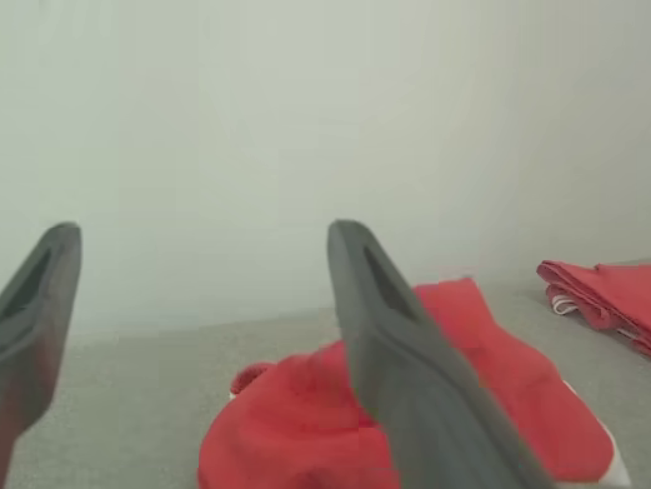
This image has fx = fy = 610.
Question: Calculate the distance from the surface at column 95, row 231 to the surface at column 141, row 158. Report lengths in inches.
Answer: I get 3.2 inches.

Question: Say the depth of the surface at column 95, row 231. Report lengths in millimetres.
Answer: Approximately 536 millimetres.

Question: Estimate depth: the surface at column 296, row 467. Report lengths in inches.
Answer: Its depth is about 8.8 inches.

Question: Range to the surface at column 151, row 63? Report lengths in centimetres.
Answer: Its depth is about 51.4 centimetres.

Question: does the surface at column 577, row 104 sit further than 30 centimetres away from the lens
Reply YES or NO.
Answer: YES.

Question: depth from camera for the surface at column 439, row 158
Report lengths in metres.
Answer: Its depth is about 0.690 metres.

